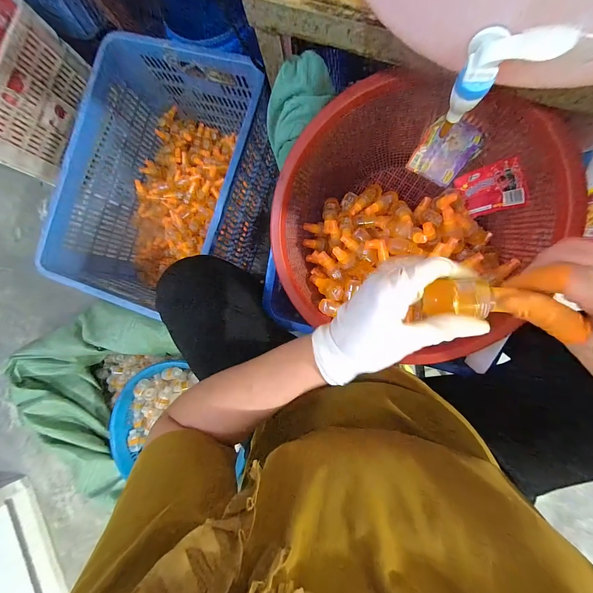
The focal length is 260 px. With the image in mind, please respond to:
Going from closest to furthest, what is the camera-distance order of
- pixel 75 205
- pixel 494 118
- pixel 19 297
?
pixel 494 118 < pixel 75 205 < pixel 19 297

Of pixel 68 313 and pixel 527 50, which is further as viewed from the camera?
pixel 68 313

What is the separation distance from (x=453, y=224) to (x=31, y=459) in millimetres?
1572

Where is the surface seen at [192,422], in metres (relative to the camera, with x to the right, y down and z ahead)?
(-0.114, 0.139, 0.286)

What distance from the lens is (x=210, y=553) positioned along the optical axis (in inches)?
5.97

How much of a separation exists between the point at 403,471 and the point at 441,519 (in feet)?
0.115

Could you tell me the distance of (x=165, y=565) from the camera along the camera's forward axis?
0.465 feet

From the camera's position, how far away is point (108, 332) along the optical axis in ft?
2.528

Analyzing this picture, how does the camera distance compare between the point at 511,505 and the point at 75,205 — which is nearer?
the point at 511,505

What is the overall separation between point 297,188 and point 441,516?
0.459 metres

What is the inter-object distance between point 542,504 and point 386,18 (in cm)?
117.4

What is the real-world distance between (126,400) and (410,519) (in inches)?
30.63

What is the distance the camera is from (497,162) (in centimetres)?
42.3

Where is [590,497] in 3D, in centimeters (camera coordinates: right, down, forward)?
(82.9, 56.7, 73.2)

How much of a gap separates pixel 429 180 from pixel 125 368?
98.8 cm

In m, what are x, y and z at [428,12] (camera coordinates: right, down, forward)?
(0.115, -0.249, 0.227)

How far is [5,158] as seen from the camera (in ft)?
2.475

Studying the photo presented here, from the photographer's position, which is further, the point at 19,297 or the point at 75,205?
the point at 19,297

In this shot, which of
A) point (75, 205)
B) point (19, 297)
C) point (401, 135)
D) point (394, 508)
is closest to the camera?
point (394, 508)

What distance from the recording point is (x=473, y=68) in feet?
0.594

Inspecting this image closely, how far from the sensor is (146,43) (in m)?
0.664

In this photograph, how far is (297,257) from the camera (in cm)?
50.9

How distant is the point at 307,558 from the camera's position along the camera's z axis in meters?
0.162
